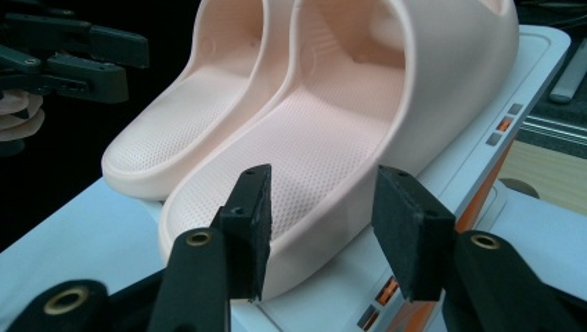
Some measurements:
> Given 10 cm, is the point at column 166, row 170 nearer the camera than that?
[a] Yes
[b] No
b
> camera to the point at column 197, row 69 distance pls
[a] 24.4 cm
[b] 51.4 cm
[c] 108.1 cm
a
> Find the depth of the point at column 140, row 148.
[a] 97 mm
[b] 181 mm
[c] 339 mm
b
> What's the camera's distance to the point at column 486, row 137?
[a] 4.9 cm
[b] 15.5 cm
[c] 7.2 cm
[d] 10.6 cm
b
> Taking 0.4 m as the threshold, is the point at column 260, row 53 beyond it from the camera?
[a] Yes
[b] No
b
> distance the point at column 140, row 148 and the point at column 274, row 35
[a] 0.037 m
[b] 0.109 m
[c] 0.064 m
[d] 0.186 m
b
